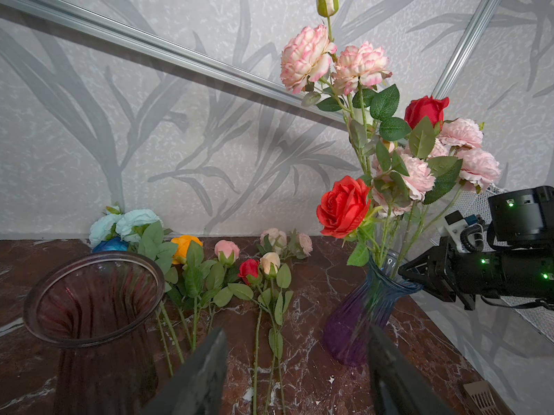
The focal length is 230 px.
Question: Determine whether the point at (447,71) is positioned farther from the camera than the point at (307,393).
Answer: yes

Question: Depth reading at the point at (470,65)? Tell me briefly.
Answer: It's about 24.8 inches away.

Question: How far away does the point at (300,391) sit from the point where this was shot? Tell me briefly.
Answer: 15.8 inches, roughly.

Question: Is the point at (118,28) less than 10 inches from the camera?
Answer: no

Question: Give me the range from the camera to the point at (299,136). Tell me briefly.
Answer: Roughly 24.9 inches from the viewpoint.

Question: how far away is the point at (92,139) from the camera in this shot
Tell me briefly.
Answer: 19.0 inches.

Question: Please determine how far apart the point at (470,65) and the point at (92,139) are. Tell me briefly.
Answer: 38.0 inches

